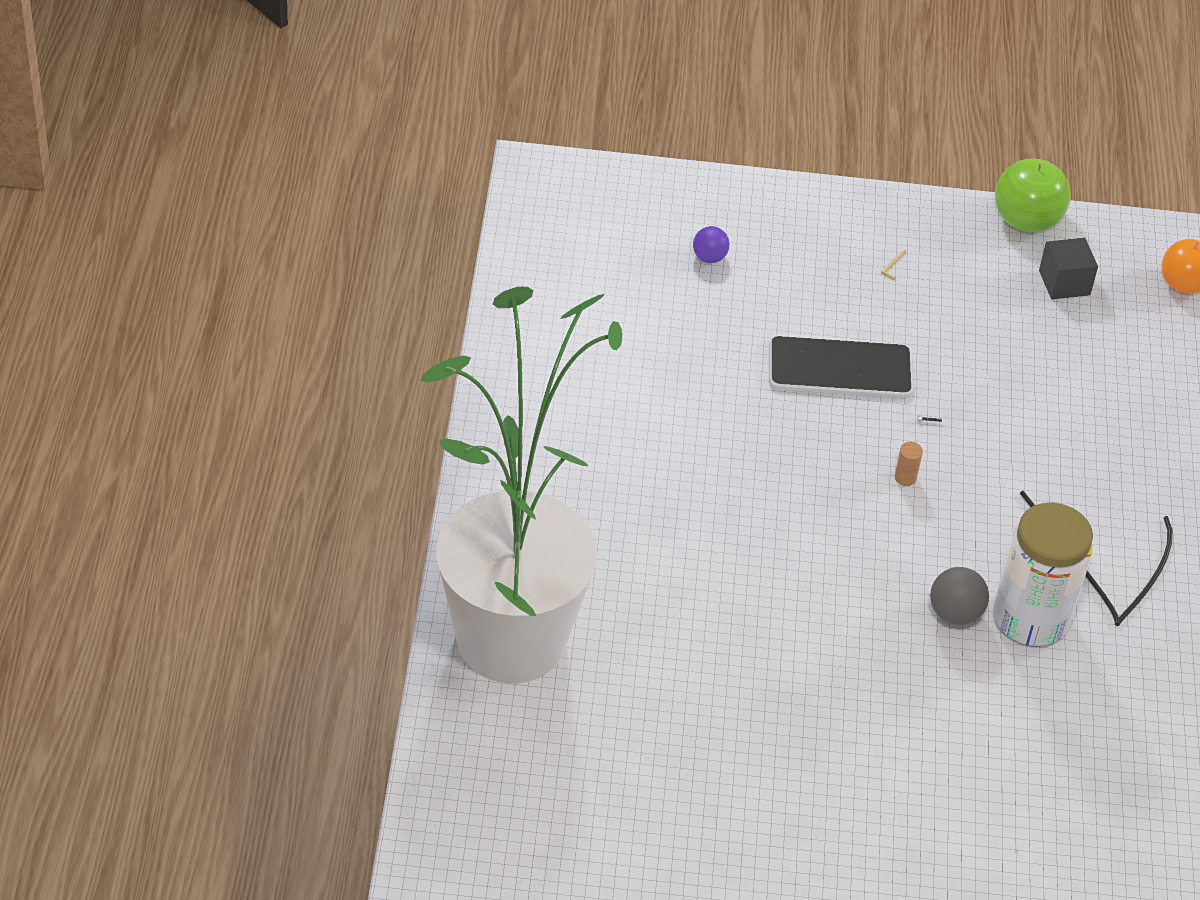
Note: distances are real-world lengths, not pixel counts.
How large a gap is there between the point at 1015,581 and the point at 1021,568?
2.3 centimetres

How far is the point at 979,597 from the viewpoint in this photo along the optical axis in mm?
2672

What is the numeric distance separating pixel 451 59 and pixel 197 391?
30.24 inches

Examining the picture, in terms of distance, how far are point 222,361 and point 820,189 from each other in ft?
3.43

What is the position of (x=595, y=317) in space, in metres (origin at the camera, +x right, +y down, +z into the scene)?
(-0.005, -0.140, 2.951)

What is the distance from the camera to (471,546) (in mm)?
2565

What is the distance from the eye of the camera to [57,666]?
3448 millimetres

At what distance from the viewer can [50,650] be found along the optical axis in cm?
346.4

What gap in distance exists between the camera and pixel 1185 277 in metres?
2.99

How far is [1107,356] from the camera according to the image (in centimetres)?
295.8

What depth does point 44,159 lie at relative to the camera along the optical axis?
3.97 meters

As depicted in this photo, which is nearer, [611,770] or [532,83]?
[611,770]

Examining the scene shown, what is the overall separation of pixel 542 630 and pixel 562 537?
0.09 m

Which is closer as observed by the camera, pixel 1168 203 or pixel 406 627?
pixel 406 627

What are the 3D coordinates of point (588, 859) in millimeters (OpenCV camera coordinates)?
(-10, 368, 2507)

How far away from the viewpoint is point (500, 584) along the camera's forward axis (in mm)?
2420

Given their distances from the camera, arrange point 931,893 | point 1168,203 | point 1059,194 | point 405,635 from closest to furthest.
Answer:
point 931,893 < point 1059,194 < point 405,635 < point 1168,203

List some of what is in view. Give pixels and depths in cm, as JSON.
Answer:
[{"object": "block", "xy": [1068, 268], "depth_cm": 297.8}, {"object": "ball", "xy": [959, 596], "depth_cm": 266.7}]
